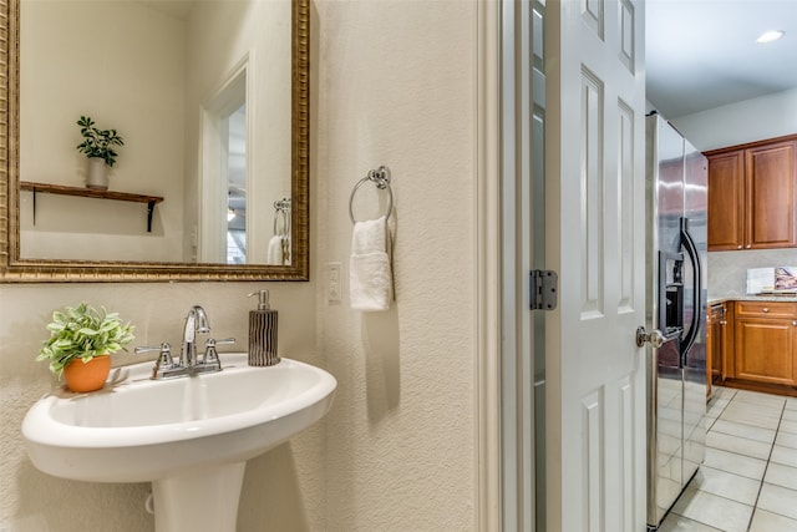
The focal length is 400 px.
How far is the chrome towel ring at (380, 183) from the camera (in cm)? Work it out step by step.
Edges: (386, 166), (387, 220)
Actual size ≈ 14.8 cm
Size in the image = sqrt((387 - 386)^2 + (220 - 166)^2) = 54 px
Distance from the camera = focal length * actual size / size in the image = 400 * 14.8 / 54 = 109.6 cm
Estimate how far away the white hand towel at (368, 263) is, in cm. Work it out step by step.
Edges: (368, 220), (371, 311)
Actual size ≈ 24.0 cm
Size in the image = sqrt((371 - 368)^2 + (311 - 220)^2) = 91 px
Distance from the camera = focal length * actual size / size in the image = 400 * 24.0 / 91 = 105.5 cm
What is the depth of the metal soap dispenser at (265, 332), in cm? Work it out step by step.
Edges: (263, 289), (263, 366)
Actual size ≈ 21.7 cm
Size in the image = 366 - 289 = 77 px
Distance from the camera = focal length * actual size / size in the image = 400 * 21.7 / 77 = 112.7 cm
